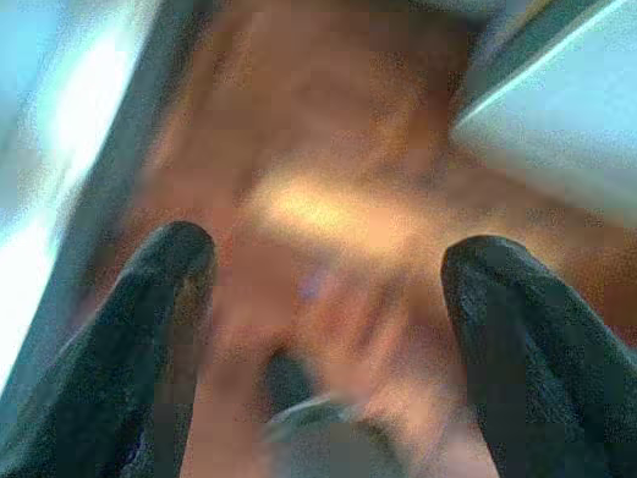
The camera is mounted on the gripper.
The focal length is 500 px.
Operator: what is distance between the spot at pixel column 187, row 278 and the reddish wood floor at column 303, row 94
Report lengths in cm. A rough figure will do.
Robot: They're about 72 cm apart.
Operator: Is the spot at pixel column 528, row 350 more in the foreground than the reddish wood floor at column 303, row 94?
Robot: yes
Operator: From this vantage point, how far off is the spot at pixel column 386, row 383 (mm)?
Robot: I'd estimate 681 mm.
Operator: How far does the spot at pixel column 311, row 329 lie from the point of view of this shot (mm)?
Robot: Roughly 673 mm.
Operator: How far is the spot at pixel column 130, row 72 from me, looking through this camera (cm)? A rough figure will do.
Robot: About 56 cm from the camera.
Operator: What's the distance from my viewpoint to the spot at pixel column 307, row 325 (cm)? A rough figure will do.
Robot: It's roughly 67 cm from the lens.
